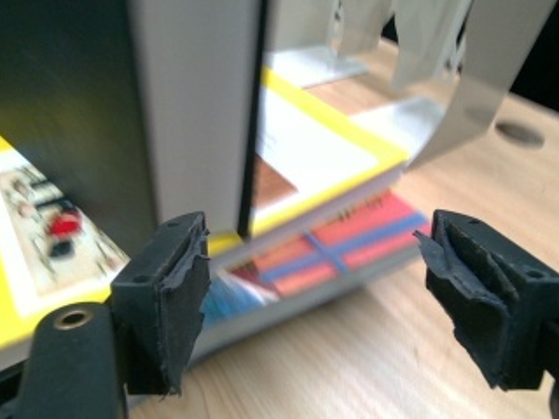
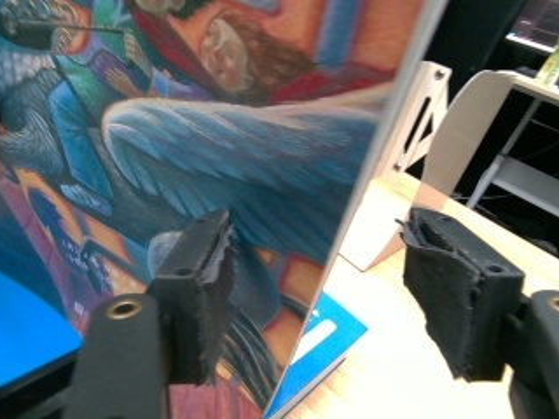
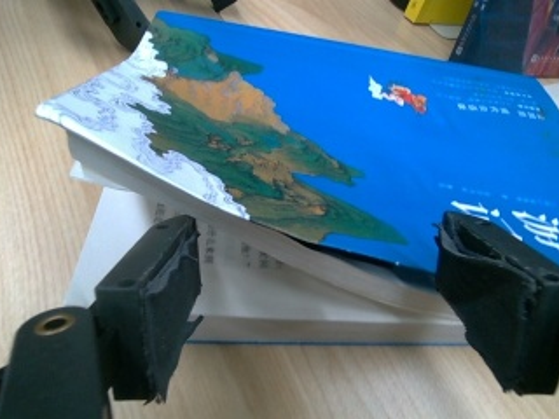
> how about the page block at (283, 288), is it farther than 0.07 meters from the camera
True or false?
True.
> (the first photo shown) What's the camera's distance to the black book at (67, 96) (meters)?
About 0.116 meters.
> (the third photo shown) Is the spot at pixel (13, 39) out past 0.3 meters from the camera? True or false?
False.
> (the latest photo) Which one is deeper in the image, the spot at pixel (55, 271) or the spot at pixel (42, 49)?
The spot at pixel (42, 49).
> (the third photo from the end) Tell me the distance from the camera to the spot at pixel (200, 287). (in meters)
Roughly 0.087 meters from the viewpoint.
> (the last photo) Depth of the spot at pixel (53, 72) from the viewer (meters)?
Maybe 0.206 meters.
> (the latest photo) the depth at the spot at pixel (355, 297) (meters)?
The camera is 0.143 meters from the spot at pixel (355, 297).
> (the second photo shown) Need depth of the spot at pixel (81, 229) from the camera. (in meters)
About 0.141 meters.
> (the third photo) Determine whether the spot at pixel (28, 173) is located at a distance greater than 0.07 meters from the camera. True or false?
True.
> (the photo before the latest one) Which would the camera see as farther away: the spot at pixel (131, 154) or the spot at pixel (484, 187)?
The spot at pixel (484, 187), it's more distant.
